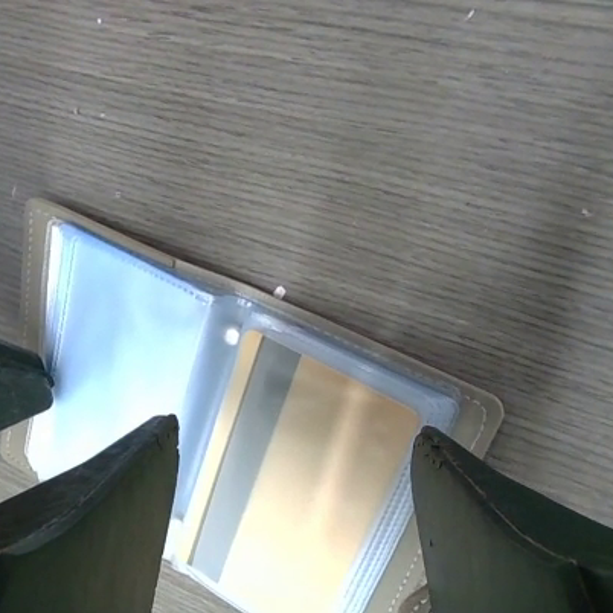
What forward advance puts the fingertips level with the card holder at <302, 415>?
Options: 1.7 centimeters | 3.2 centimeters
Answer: 1.7 centimeters
